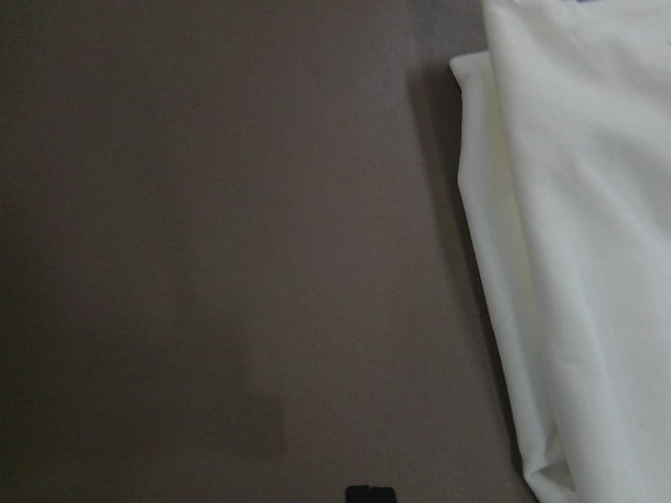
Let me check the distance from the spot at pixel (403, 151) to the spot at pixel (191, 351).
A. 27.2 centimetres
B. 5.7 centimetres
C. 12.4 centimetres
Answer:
C. 12.4 centimetres
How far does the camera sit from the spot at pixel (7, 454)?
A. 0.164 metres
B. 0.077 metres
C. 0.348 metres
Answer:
A. 0.164 metres
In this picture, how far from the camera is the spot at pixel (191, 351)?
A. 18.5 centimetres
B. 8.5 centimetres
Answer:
A. 18.5 centimetres
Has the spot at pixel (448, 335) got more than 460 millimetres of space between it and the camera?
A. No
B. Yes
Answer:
A. No
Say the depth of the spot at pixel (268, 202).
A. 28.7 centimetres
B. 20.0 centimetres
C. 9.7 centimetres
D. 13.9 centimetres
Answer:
B. 20.0 centimetres
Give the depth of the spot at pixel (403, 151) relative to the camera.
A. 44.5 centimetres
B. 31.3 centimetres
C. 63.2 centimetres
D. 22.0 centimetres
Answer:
D. 22.0 centimetres
